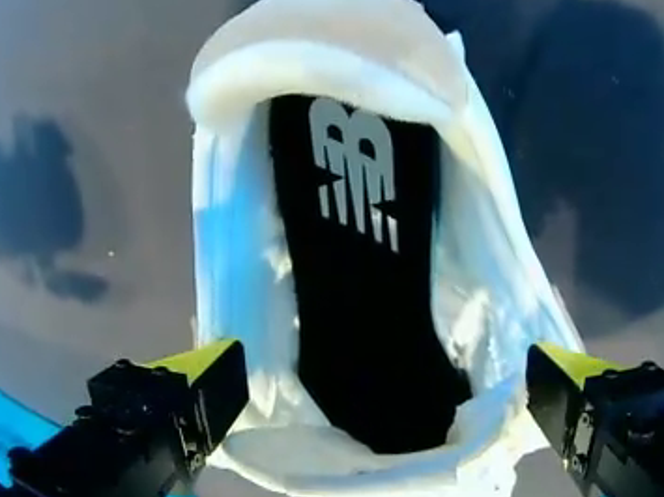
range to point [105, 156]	20.5 cm.
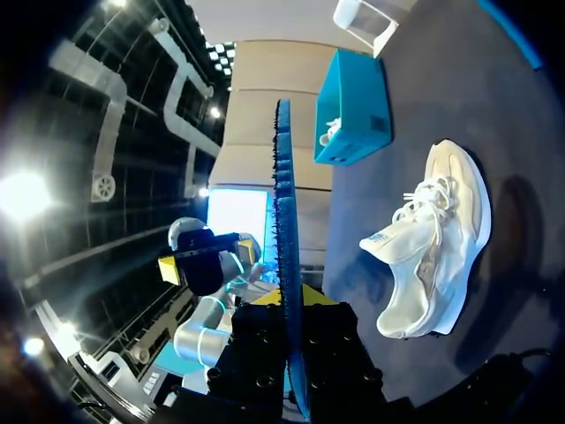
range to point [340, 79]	37.2 cm.
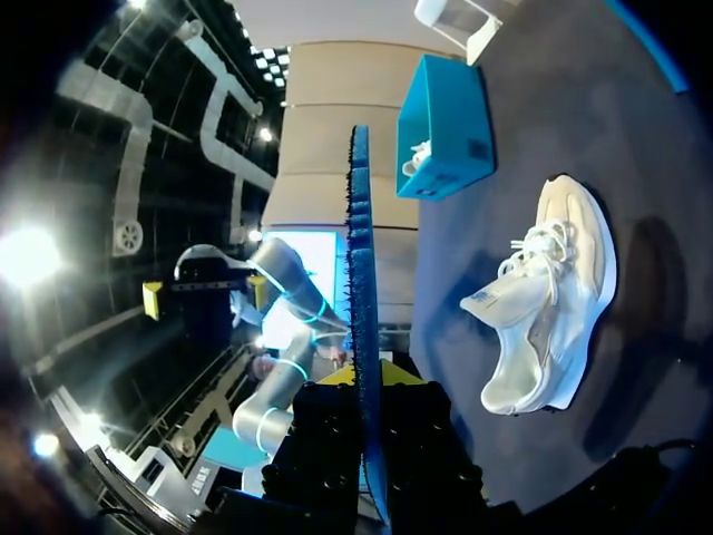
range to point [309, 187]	213.2 cm.
